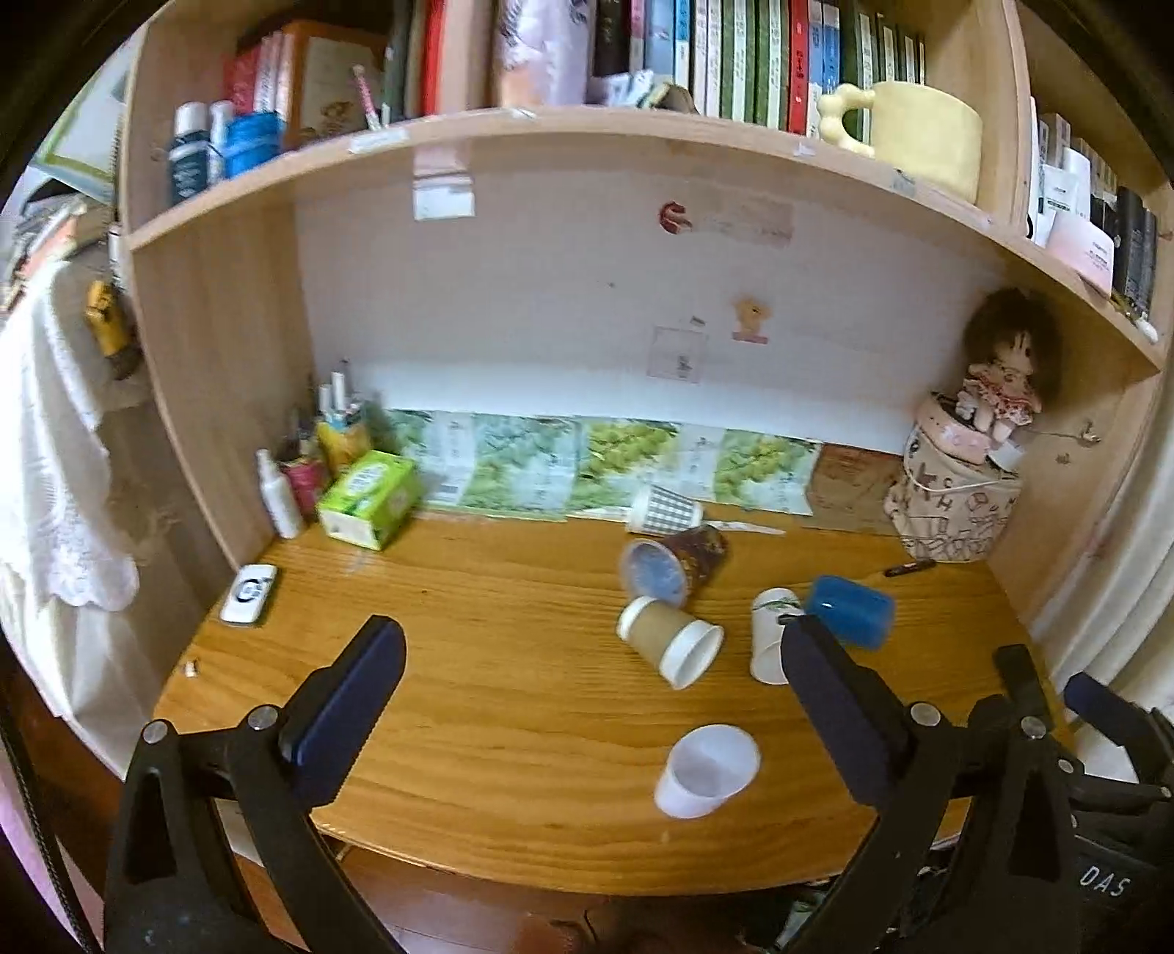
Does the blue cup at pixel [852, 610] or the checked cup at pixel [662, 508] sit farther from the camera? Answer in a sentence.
Checking the blue cup at pixel [852, 610] against the checked cup at pixel [662, 508], the farther from the camera turns out to be the checked cup.
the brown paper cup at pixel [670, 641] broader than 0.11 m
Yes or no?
No.
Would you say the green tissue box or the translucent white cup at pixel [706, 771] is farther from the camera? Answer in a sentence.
Of the pair the green tissue box and the translucent white cup at pixel [706, 771], the one farther out is the green tissue box.
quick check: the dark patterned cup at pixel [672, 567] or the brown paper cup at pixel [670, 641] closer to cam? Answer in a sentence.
Depth-wise, of the dark patterned cup at pixel [672, 567] and the brown paper cup at pixel [670, 641], the nearer is the brown paper cup.
